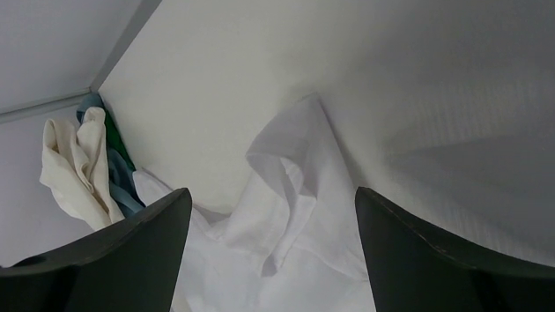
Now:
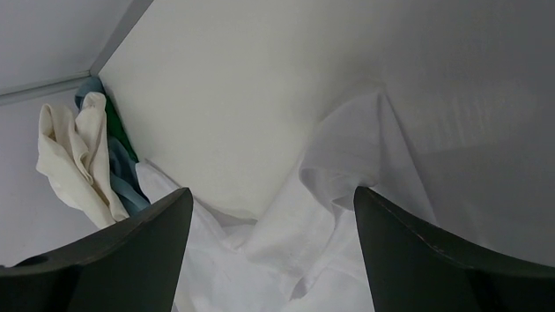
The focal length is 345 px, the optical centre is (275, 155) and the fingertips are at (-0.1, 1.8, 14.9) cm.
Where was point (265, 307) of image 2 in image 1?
[248, 294]
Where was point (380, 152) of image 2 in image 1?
[310, 145]
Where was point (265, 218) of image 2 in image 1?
[240, 207]
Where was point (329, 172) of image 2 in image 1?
[276, 163]
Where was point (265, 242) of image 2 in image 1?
[240, 229]
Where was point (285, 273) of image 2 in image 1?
[255, 253]
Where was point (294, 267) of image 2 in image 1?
[263, 247]
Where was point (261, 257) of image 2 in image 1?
[236, 242]
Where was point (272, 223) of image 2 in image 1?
[244, 211]
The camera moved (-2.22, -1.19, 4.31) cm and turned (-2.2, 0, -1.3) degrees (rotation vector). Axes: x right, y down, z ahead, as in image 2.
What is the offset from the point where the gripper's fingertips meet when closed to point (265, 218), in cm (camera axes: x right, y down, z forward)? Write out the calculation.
Same point in image 1: (240, 207)
Lens distortion: small
Without the rotation = (240, 207) rotated by (2.2, 0, 1.3) degrees = (239, 193)
Parallax in x = 239 - 265 = -26 px
Pixels from centre = 239 - 275 = -36 px
Depth = (focal length * move right - pixels from centre * move ahead) / parallax = (345 * (-2.22) - (-36) * 4.31) / (-26) = (-765.9 - (-155.16)) / (-26) = -610.74 / (-26) = 23.5 cm
Right of the camera = (x - centre x) * depth / focal length = (265 - 275) * 23.5 / 345 = -0.7 cm
Down from the camera = (y - centre y) * depth / focal length = (218 - 155) * 23.5 / 345 = 4.3 cm
Offset = (right, down, depth) - fingertips = (-0.7, 4.3, 23.5) - (-0.1, 1.8, 14.9) = (-0.6, 2.5, 8.6) cm
Between the fingers? no
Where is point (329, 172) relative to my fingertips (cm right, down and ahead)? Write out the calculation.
Same point in image 1: (276, 163)
Lens distortion: small
Without the rotation = (276, 163) rotated by (2.2, 0, 1.3) degrees = (276, 150)
Parallax in x = 276 - 329 = -53 px
Pixels from centre = 276 - 275 = 1 px
Depth = (focal length * move right - pixels from centre * move ahead) / parallax = (345 * (-2.22) - 1 * 4.31) / (-53) = (-765.9 - 4.31) / (-53) = -770.21 / (-53) = 14.5 cm
Right of the camera = (x - centre x) * depth / focal length = (329 - 275) * 14.5 / 345 = 2.3 cm
Down from the camera = (y - centre y) * depth / focal length = (172 - 155) * 14.5 / 345 = 0.7 cm
Offset = (right, down, depth) - fingertips = (2.3, 0.7, 14.5) - (-0.1, 1.8, 14.9) = (2.4, -1.1, -0.4) cm
Between the fingers? maybe
